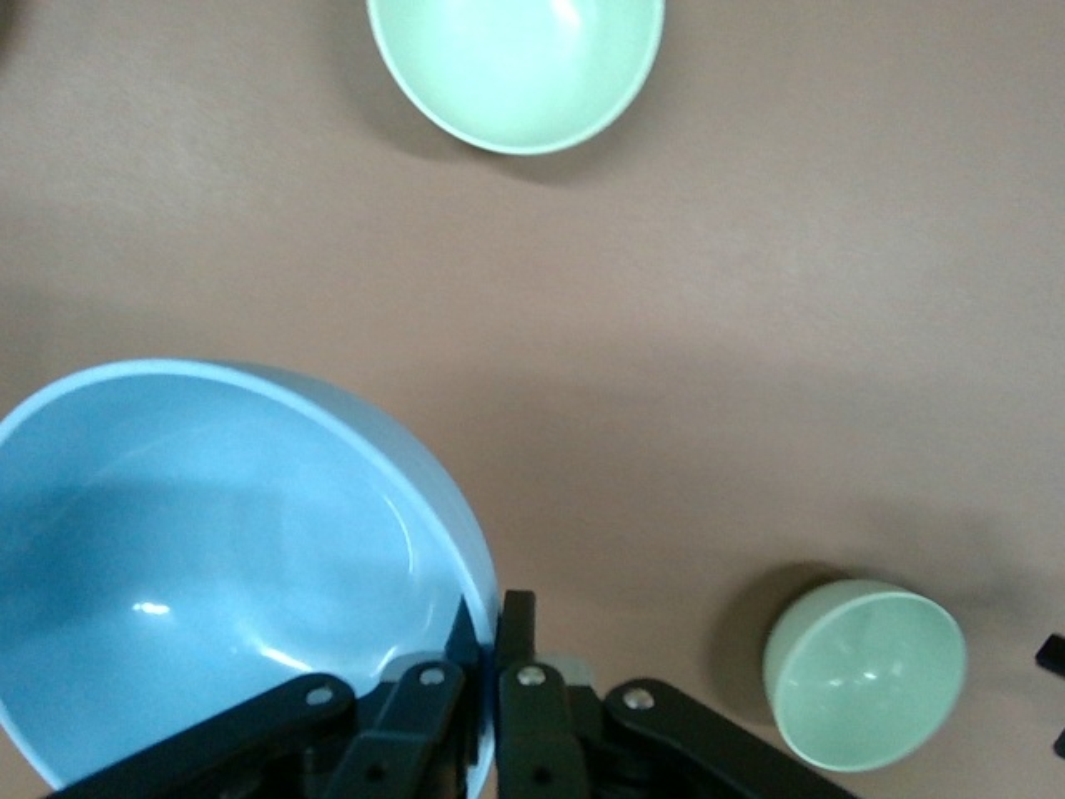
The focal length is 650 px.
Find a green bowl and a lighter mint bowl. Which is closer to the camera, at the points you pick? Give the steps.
Green bowl: at (866, 669), depth ≈ 45.9 cm
Lighter mint bowl: at (515, 67), depth ≈ 33.6 cm
Depths: 33.6 < 45.9
Closer to the camera: lighter mint bowl
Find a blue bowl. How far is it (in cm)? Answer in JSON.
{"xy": [200, 566], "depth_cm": 18.1}
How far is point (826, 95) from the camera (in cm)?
37.3
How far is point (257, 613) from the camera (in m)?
0.19
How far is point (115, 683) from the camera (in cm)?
16.5
